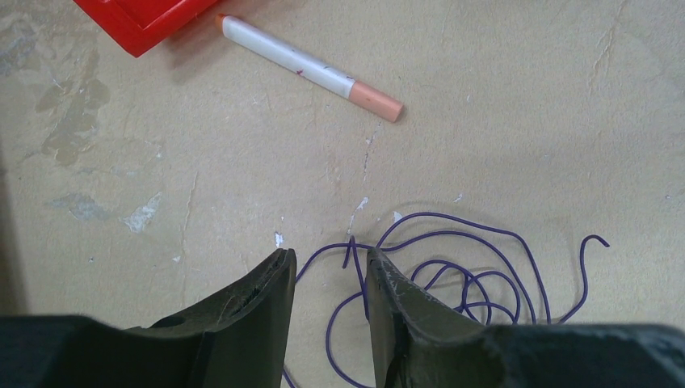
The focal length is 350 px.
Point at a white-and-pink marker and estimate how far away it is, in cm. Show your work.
Location: (236, 30)
Edges: (216, 19), (399, 113)
Span in the image = √((399 - 216)² + (113 - 19)²) = 206 px
Actual span ≈ 12.2 cm
Distance from the camera = focal length × actual span / span in the image = 350 × 12.2 / 206 = 20.7 cm
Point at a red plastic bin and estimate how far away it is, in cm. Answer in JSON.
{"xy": [139, 22], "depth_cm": 17.9}
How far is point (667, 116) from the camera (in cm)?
19.7
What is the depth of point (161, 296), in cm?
21.0
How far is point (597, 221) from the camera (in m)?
0.197
